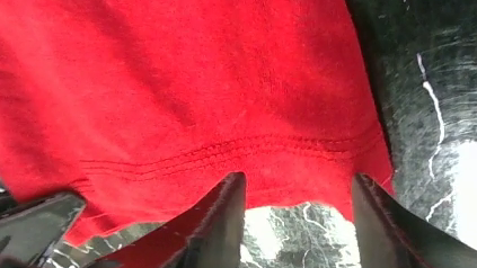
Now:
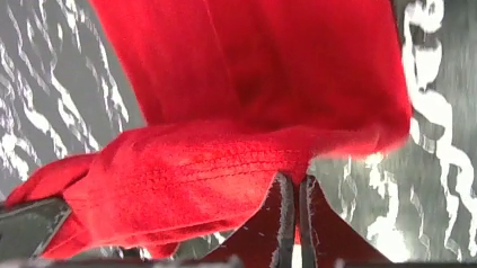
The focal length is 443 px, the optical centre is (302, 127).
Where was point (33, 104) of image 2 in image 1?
out of view
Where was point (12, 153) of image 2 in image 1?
out of view
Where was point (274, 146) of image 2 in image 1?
moved
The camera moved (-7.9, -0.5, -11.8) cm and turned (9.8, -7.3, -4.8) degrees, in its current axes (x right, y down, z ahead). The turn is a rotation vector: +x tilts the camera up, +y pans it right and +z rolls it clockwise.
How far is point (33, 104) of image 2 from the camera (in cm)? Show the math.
Match in image 1: out of view, so can't triangulate
Depth by eye ≈ 43.6 cm
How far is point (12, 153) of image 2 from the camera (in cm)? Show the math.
Match in image 1: out of view, so can't triangulate
Depth by eye ≈ 49.7 cm
